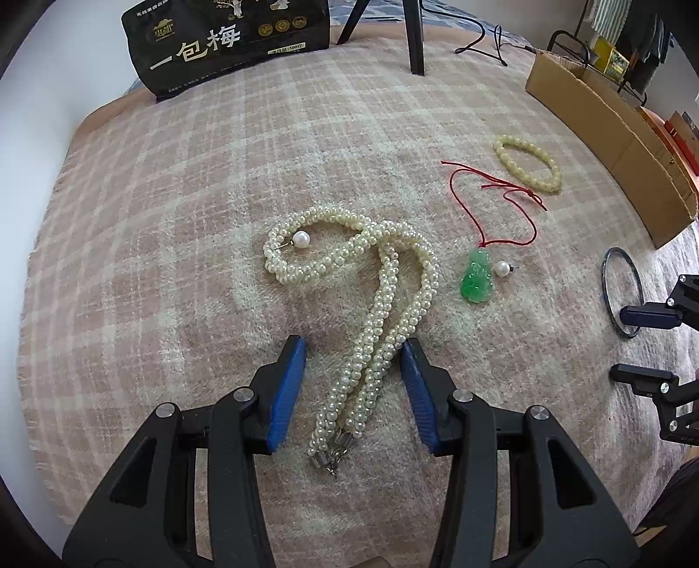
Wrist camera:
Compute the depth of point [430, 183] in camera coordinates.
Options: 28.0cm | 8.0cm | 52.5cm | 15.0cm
15.0cm
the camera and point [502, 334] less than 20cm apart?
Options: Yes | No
Yes
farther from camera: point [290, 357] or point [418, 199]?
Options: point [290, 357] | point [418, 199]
point [418, 199]
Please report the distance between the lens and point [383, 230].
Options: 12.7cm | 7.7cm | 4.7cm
12.7cm
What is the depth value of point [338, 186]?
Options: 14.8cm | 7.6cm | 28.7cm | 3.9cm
14.8cm
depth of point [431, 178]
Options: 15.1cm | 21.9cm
15.1cm
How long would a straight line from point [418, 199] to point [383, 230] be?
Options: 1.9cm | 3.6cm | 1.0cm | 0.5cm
3.6cm
